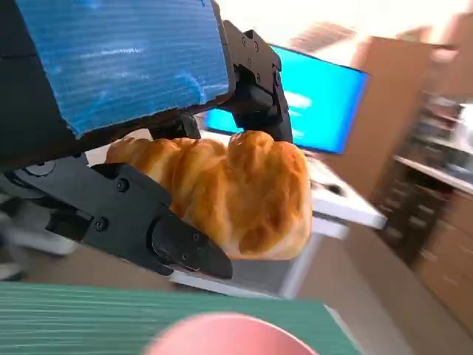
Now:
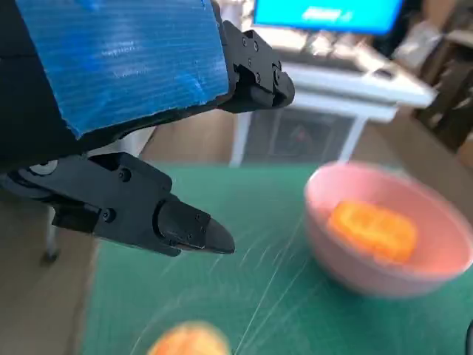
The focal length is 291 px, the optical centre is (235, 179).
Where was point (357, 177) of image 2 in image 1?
[244, 340]
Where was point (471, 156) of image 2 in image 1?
[429, 279]
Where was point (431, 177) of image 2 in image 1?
[391, 300]
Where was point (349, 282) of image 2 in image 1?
out of view
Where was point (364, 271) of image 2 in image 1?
out of view
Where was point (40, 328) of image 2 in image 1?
out of view
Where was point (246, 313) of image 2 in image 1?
out of view
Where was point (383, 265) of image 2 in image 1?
out of view
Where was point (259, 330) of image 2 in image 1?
out of view
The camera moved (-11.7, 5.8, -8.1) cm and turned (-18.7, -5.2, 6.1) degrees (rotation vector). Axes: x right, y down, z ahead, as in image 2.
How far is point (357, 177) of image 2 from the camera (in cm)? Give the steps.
Match in image 1: (244, 340)
Lens distortion: small
Corrected for the turn = (244, 340) rotated by (18.7, 5.2, -6.1) degrees = (279, 230)
Shift in x = 279 - 357 = -78 px
Pixels from centre = 279 - 235 = 44 px
Depth = (focal length · move right - pixels from centre · move ahead) / shift = (291 · (-11.7) - 44 · (-8.1)) / (-78) = (-3404.7 - (-356.4)) / (-78) = -3048.3 / (-78) = 39.1 cm
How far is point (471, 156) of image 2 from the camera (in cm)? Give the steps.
Match in image 1: (429, 279)
Lens distortion: small
Corrected for the turn = (429, 279) rotated by (18.7, 5.2, -6.1) degrees = (464, 161)
Shift in x = 464 - 471 = -7 px, too small to triangulate
Estimated depth ≈ 215.7 cm
